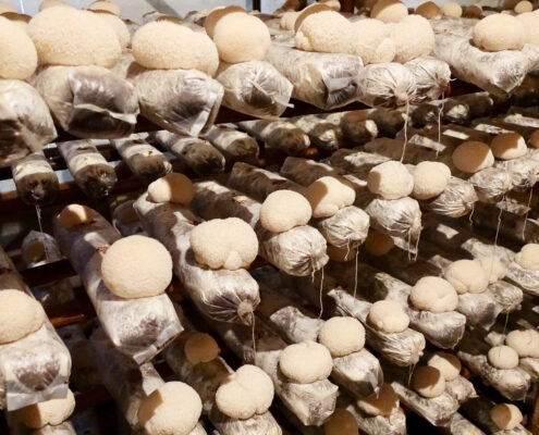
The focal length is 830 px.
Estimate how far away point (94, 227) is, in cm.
126.3
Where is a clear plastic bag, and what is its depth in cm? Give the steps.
Position in the image: (88, 100)
Edge pixels: (33, 77), (135, 120)
Size in the image = sqrt((135 - 33)**2 + (120 - 77)**2) = 111 px
True size ~ 12.1 cm
Depth = focal length * true size / size in the image = 830 * 12.1 / 111 = 90.5 cm
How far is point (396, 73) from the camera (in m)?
1.10
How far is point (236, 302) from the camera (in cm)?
110.0
